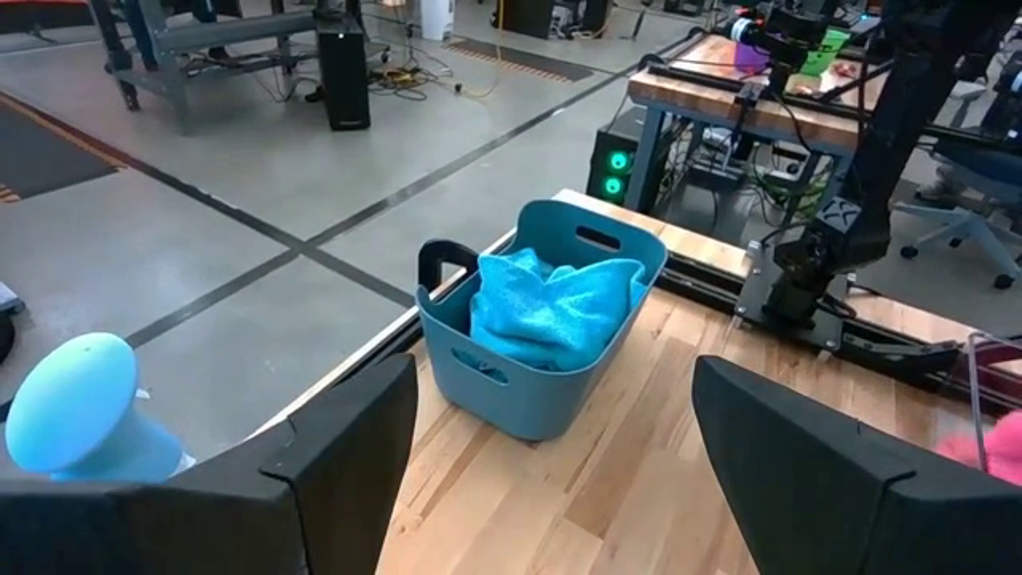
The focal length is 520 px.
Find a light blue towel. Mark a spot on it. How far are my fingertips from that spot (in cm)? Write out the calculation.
Where the fingertips would meet: pixel (562, 382), depth ≈ 11.0 cm
Light blue towel: pixel (551, 310), depth ≈ 54.1 cm
Ahead = object depth − fingertip depth = 54.1 − 11.0 = 43.1 cm
Right of the fingertips ≈ 2.9 cm
Down from the fingertips ≈ 0.0 cm
Straight-line distance = √(ahead² + right² + down²) = √(43.1² + 2.9² + 0.0²) = 43.2 cm
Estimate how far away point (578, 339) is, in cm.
50.9
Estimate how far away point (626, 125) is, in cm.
230.7
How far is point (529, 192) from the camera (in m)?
2.823
